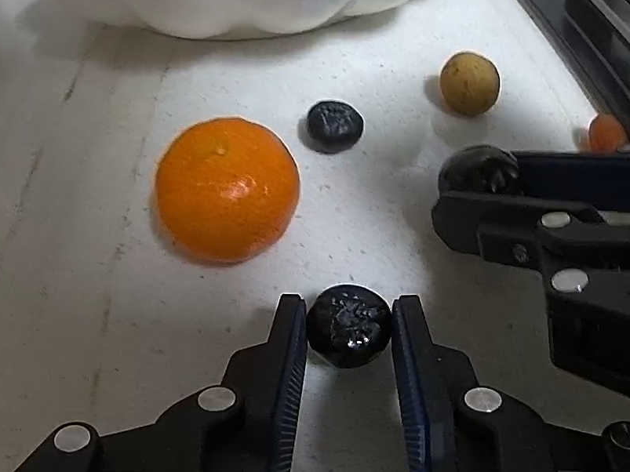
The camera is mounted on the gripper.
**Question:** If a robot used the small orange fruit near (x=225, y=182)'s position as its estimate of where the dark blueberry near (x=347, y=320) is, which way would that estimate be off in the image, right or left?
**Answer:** left

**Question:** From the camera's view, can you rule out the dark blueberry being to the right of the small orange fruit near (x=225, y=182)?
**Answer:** no

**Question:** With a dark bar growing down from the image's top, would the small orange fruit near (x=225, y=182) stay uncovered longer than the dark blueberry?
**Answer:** no

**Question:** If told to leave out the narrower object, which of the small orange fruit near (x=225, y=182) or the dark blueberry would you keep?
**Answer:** the small orange fruit

